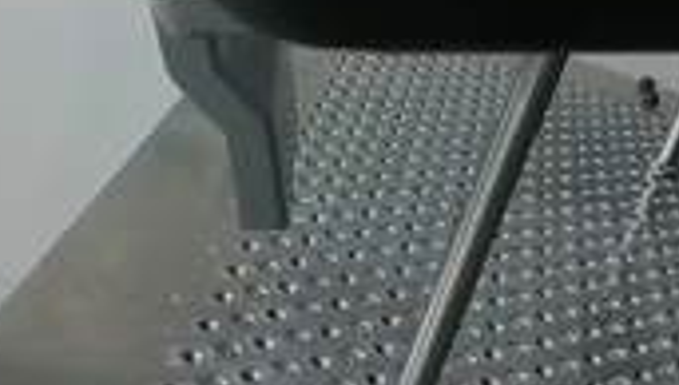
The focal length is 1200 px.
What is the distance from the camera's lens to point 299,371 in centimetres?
40.6

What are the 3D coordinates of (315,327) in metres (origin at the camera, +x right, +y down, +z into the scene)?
(-0.008, 0.048, 0.431)

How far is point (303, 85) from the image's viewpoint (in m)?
0.629

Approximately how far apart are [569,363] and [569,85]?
330mm

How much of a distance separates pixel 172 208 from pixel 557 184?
0.219 metres

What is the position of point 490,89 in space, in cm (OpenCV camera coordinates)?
(8.9, -6.1, 70.8)

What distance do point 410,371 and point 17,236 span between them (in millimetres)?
1192

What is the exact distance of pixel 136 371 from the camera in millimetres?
383

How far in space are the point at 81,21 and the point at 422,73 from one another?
2.441 ft

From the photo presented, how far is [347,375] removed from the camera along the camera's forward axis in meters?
0.412

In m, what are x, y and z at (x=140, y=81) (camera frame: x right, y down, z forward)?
(-0.223, -0.126, 1.372)

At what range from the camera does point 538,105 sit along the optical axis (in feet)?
1.076

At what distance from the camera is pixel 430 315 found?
360mm

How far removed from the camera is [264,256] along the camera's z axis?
18.31 inches

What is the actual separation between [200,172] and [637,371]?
0.196 m

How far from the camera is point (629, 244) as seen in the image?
1.868 ft

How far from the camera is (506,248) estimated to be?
20.80 inches
